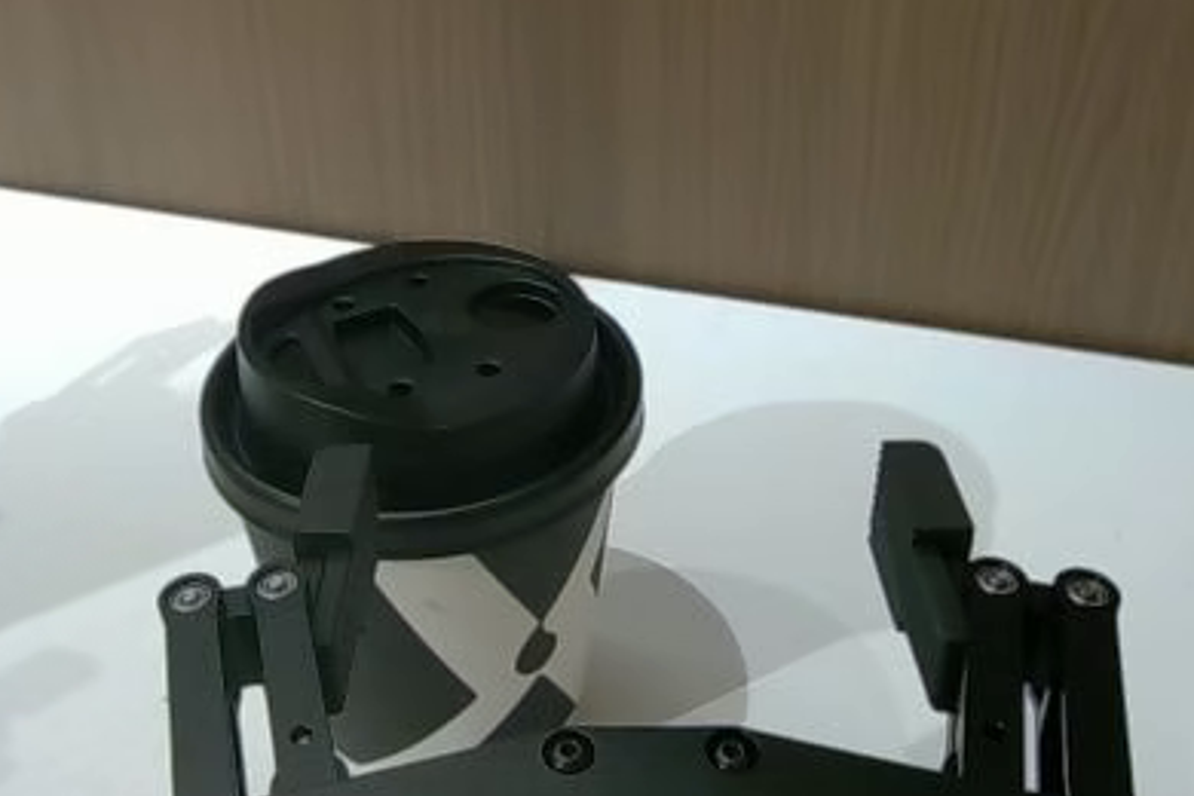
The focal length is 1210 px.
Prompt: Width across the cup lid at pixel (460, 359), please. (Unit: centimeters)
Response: ~9 cm

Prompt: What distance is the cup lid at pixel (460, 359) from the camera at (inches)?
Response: ~9 in

